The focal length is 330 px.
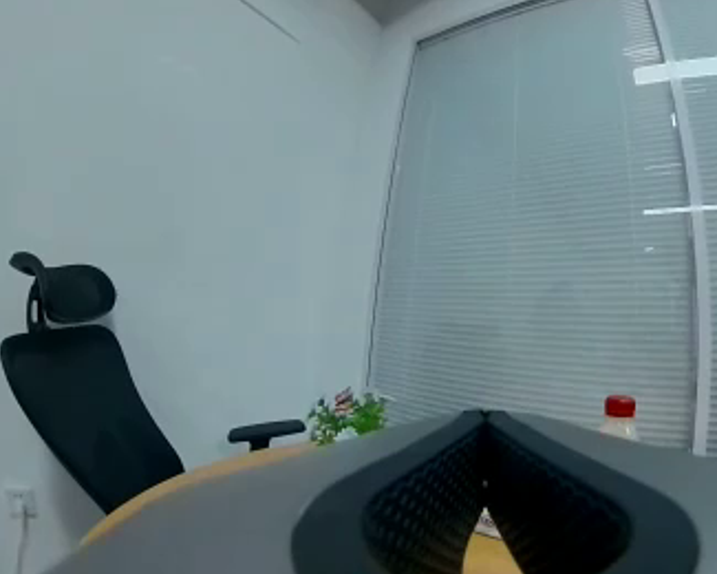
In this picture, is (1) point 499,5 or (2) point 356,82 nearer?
(1) point 499,5

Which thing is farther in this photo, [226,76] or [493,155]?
[226,76]

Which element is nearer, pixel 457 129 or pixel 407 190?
pixel 457 129

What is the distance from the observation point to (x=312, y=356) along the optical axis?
54.00 inches

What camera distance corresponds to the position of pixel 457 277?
1029 millimetres

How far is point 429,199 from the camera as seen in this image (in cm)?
116.0

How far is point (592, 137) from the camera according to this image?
29.30 inches

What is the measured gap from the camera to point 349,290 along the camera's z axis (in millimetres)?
1342

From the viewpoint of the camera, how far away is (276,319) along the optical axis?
4.203ft

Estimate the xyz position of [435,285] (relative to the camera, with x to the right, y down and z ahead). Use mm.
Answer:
(251, -2, 1088)

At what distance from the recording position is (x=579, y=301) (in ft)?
2.426

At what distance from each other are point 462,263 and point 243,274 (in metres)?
0.744

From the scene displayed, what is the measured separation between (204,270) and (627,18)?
5.431 feet

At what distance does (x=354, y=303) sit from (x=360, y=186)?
1.613 ft

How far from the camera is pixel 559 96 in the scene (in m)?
0.832

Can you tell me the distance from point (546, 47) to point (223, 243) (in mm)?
1319

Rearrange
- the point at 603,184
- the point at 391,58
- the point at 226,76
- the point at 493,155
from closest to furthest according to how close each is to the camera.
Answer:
the point at 603,184 → the point at 493,155 → the point at 226,76 → the point at 391,58

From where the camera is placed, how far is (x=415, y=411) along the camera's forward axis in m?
1.088

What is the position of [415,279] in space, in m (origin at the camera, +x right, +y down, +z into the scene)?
(0.195, -0.026, 1.152)

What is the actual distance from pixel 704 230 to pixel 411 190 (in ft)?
3.227

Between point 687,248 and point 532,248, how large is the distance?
42.7cm

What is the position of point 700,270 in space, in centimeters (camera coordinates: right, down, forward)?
(77.3, -2.4, 50.0)

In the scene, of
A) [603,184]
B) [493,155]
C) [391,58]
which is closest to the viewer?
[603,184]
